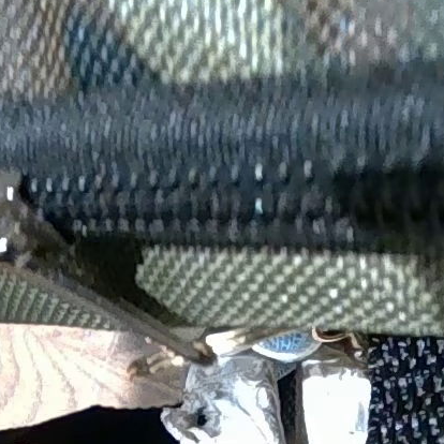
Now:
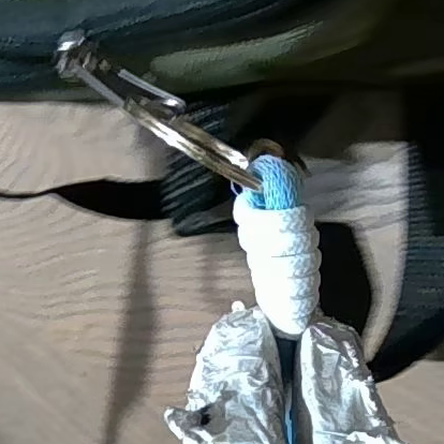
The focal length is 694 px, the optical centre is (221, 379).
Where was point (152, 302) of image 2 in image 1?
out of view
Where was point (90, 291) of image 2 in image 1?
out of view
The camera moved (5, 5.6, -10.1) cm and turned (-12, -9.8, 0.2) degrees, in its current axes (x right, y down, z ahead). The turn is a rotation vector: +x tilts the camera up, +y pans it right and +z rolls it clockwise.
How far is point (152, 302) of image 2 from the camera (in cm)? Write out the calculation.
In image 1: out of view, so can't triangulate
Depth ≈ 38.0 cm
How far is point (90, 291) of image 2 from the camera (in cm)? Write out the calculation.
In image 1: out of view, so can't triangulate
Depth ≈ 41.3 cm
